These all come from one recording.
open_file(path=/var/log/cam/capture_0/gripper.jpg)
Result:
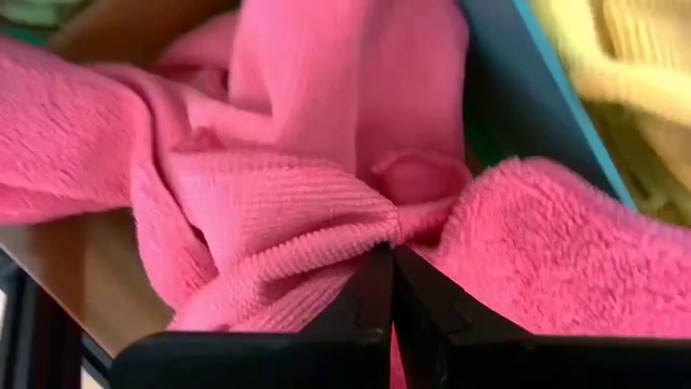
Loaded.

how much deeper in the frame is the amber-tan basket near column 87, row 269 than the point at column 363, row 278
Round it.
around 8 centimeters

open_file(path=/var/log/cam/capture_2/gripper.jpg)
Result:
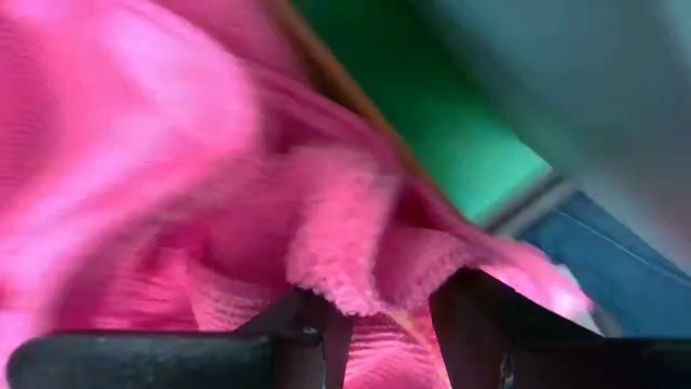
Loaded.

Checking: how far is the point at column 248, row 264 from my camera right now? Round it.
around 12 centimeters

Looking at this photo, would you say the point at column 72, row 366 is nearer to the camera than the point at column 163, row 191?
yes

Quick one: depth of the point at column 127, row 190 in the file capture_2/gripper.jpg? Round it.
around 13 centimeters

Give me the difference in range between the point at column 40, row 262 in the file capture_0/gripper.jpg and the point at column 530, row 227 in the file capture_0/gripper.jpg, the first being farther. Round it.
around 4 centimeters

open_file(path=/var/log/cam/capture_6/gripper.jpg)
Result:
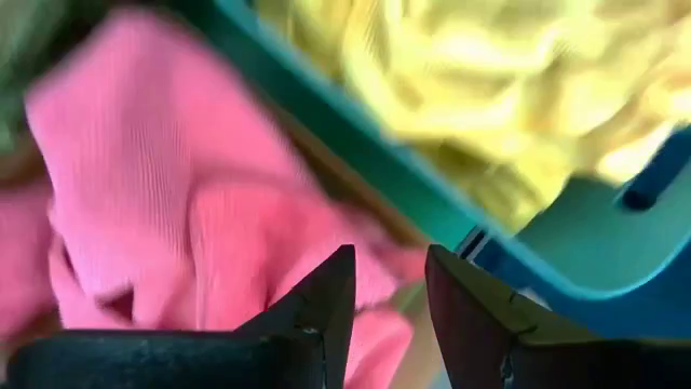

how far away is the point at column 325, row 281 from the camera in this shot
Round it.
around 8 centimeters

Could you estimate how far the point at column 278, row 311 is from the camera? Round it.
around 6 centimeters

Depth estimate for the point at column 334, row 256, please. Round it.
around 9 centimeters

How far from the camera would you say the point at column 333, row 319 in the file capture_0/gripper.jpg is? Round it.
around 6 centimeters

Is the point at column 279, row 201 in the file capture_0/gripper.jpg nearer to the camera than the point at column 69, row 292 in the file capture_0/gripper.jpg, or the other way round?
the point at column 279, row 201 in the file capture_0/gripper.jpg

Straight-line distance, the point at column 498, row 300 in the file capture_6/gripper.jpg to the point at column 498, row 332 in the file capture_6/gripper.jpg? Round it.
around 1 centimeter

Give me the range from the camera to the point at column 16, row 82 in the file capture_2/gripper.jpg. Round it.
around 12 centimeters

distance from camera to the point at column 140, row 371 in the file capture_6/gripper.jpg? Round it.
around 4 centimeters

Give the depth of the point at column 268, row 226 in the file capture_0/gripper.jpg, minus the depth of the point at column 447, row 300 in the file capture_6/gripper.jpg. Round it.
2 centimeters

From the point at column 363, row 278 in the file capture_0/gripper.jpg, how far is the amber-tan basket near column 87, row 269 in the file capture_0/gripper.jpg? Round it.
around 15 centimeters

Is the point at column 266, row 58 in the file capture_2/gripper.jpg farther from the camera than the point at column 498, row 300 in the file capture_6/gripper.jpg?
yes

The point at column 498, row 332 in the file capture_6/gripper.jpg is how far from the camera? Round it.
around 6 centimeters

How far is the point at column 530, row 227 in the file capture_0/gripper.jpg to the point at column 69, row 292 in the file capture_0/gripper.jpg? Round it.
around 19 centimeters

